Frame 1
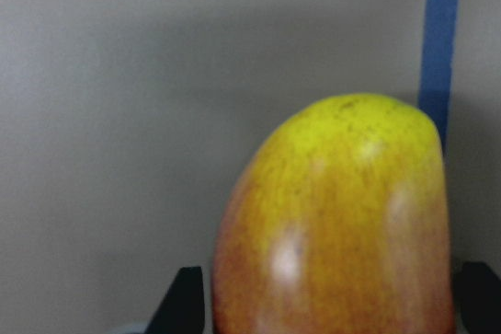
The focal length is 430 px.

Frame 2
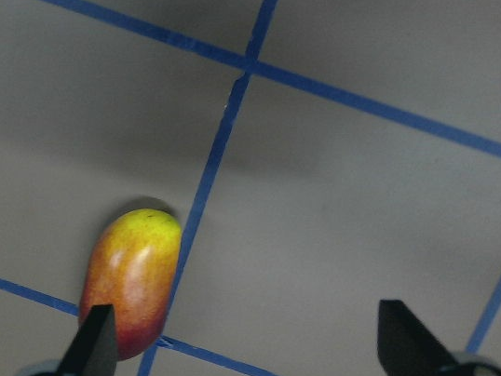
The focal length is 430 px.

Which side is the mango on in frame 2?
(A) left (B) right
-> (A)
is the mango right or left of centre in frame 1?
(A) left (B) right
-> (B)
